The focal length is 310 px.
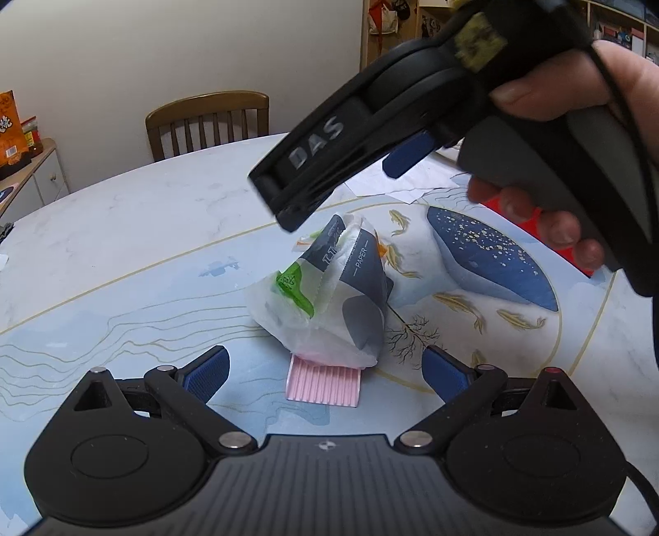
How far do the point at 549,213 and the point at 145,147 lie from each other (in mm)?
1182

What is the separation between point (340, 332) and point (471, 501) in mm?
119

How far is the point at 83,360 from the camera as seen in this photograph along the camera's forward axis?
0.17m

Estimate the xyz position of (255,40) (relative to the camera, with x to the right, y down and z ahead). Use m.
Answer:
(-0.262, -0.865, 0.882)

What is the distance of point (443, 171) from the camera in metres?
0.44

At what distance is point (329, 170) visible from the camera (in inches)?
3.76

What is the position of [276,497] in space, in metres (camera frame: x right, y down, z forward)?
(-0.009, 0.039, 0.043)

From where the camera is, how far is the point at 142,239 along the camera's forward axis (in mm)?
286

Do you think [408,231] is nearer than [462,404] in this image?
No

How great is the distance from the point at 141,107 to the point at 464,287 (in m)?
1.12

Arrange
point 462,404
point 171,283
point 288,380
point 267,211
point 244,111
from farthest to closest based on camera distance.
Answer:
point 244,111
point 267,211
point 171,283
point 288,380
point 462,404

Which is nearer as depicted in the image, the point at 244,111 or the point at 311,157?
the point at 311,157

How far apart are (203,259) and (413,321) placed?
0.614 feet

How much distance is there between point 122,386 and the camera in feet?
0.26

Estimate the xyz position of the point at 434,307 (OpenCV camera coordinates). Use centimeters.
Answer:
(8.4, 2.6, 22.9)

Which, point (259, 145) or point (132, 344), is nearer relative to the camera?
point (132, 344)

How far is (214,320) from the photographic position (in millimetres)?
212

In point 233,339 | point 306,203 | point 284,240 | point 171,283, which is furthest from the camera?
point 284,240

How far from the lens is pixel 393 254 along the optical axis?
277 mm

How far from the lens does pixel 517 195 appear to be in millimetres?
109

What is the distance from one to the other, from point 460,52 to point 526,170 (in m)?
0.05

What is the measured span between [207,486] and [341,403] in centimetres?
13.2

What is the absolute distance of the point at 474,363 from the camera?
0.619ft
